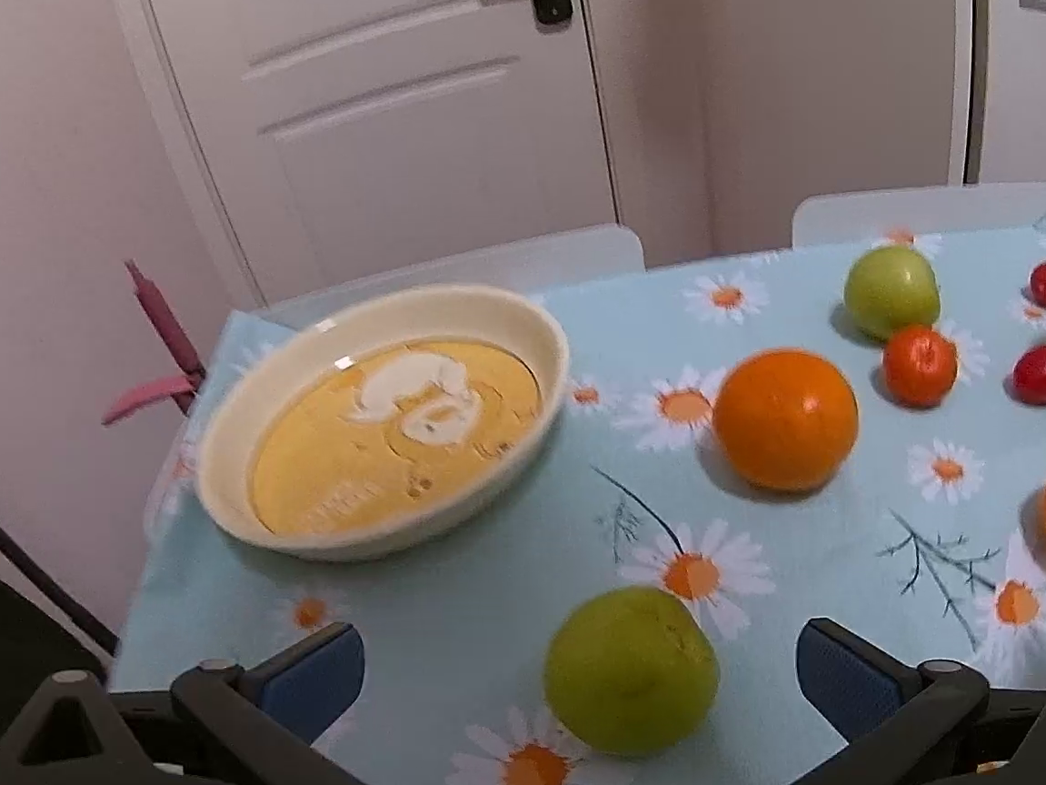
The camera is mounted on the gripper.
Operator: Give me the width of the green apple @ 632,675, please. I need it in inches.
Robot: 2.0 in
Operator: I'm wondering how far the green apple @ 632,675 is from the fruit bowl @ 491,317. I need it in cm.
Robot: 25.2 cm
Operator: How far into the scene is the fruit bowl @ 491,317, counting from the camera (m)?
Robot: 0.379 m
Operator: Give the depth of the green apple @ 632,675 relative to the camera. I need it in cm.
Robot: 18.5 cm
